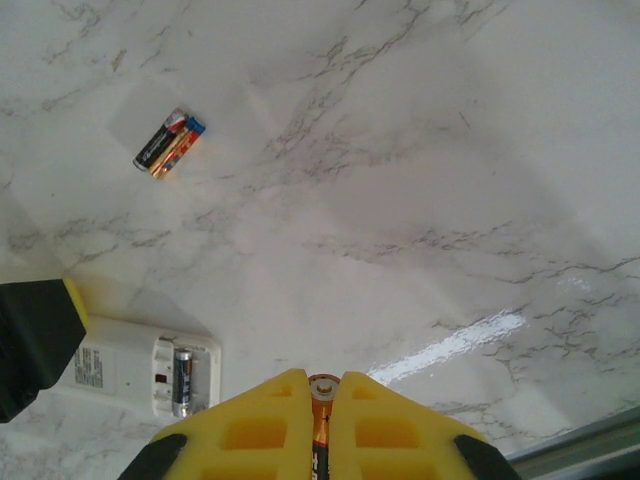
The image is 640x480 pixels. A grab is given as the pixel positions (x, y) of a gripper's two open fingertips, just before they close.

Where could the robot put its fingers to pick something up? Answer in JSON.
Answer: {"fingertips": [[150, 121], [195, 171]]}

